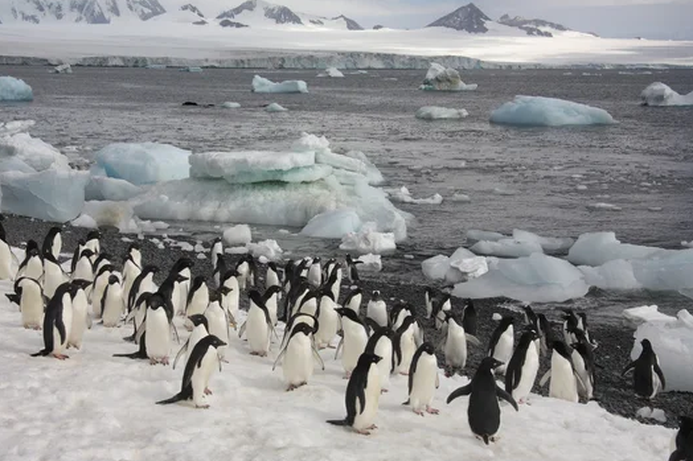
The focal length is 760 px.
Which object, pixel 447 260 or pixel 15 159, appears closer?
pixel 447 260

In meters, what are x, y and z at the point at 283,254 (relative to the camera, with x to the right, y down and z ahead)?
(-1.20, 0.45, 14.53)

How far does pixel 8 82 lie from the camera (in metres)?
52.2

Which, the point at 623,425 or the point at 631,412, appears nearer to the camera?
the point at 623,425

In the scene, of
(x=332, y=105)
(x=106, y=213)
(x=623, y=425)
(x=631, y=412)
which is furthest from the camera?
(x=332, y=105)

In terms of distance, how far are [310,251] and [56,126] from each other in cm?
2752

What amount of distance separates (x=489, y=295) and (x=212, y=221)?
7320 mm

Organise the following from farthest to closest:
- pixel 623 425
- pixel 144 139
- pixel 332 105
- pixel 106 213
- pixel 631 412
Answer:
pixel 332 105 > pixel 144 139 > pixel 106 213 > pixel 631 412 > pixel 623 425

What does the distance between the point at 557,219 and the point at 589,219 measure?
2.52 ft

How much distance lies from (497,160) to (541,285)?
17.6 m

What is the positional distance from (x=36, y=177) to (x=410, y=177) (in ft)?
39.3

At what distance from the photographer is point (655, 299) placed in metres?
12.5

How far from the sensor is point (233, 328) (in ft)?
29.3

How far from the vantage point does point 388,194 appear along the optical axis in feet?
68.2

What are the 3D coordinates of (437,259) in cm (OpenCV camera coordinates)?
(163, 52, 1382)

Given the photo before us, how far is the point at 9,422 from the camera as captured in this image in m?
5.17

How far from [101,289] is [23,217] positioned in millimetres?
9000

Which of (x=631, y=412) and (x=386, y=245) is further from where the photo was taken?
(x=386, y=245)

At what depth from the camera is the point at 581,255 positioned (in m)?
14.4

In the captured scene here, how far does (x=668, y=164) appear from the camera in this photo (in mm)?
28557

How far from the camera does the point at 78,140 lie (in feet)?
104

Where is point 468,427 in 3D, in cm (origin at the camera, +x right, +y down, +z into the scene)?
(96, 155, 604)

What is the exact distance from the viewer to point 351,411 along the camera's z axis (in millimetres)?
5723
